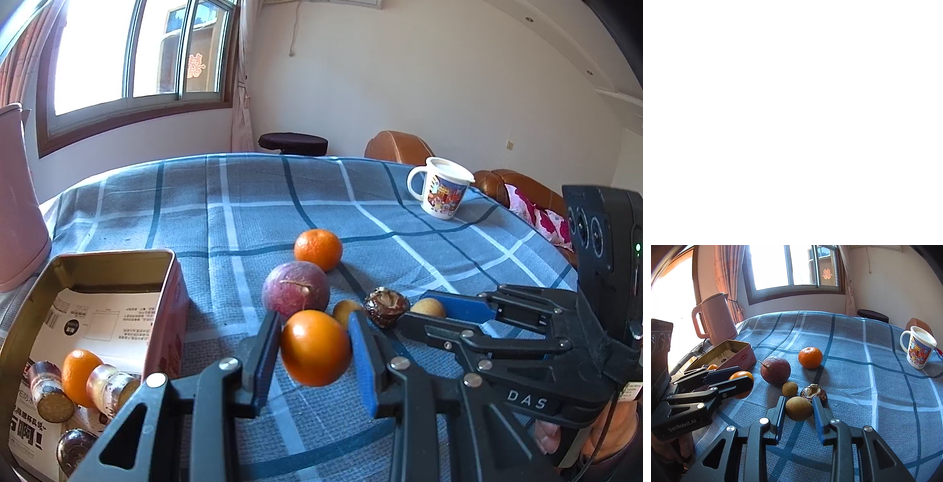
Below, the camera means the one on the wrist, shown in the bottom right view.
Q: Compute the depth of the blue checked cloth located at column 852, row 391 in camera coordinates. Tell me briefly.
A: 0.168 m.
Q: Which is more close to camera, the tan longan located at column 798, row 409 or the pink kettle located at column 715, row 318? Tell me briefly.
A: The tan longan sits closer.
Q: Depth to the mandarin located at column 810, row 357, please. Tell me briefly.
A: 0.205 m.
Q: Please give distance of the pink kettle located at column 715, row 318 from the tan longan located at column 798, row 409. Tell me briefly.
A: approx 0.488 m
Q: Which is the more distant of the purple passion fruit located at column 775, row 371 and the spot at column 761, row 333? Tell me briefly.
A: The spot at column 761, row 333 is deeper.
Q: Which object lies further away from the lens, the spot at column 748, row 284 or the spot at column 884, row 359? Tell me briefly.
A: The more distant is the spot at column 748, row 284.
